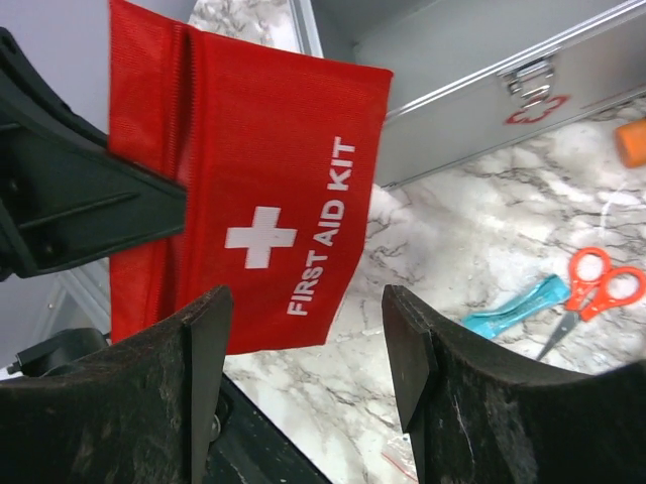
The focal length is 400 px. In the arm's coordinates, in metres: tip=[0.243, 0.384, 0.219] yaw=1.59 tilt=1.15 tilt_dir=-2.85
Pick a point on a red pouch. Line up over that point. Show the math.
Red pouch: pixel (267, 131)
Spot straight below the gripper: (440, 307)
Offset right in the picture ≈ -0.016 m
Offset up in the picture ≈ 0.067 m
Picture right, in the arm's axes = (cos(yaw), sin(yaw)) = (cos(1.59), sin(1.59)) = (-0.019, 1.000)
Picture up, in the arm's axes = (-sin(yaw), cos(yaw)) = (-1.000, -0.019)
Move = offset right · picture right + offset up · picture up = -0.016 · (-0.019, 1.000) + 0.067 · (-1.000, -0.019) = (-0.067, -0.017) m
New position = tip + move = (0.243, 0.384) + (-0.067, -0.017) = (0.176, 0.367) m
Distance to move = √((-0.067)² + (-0.017)²) = 0.069 m
Lined up before moving (within 0.02 m)? 0.069 ≥ 0.02, so no
